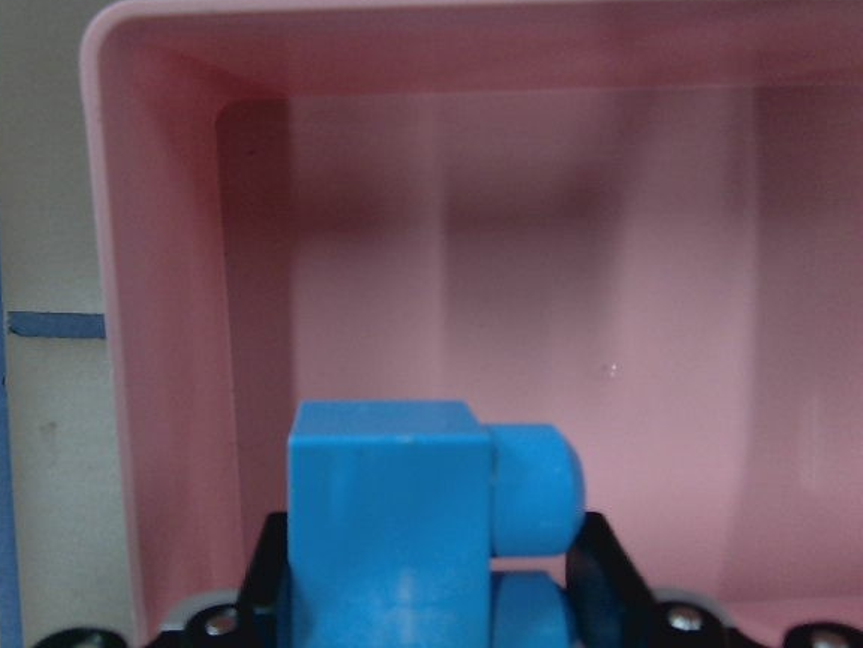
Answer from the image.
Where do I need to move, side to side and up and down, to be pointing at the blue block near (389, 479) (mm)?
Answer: Left by 12 mm / up by 27 mm
